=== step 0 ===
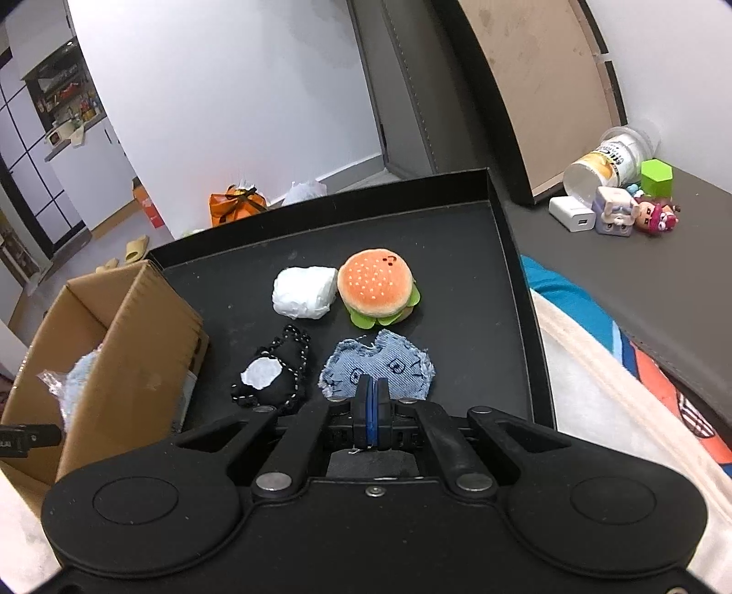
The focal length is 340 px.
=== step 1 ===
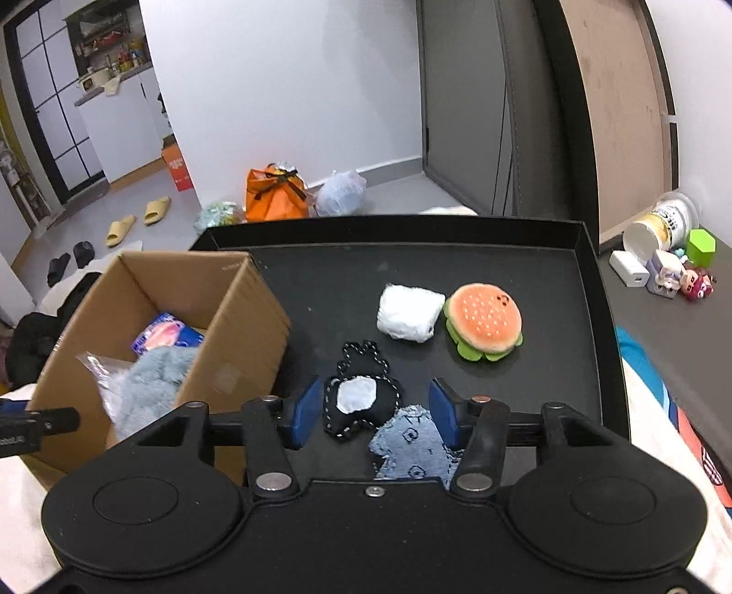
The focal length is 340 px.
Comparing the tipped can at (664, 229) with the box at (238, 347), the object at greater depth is the tipped can.
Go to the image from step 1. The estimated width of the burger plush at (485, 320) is 52 millimeters.
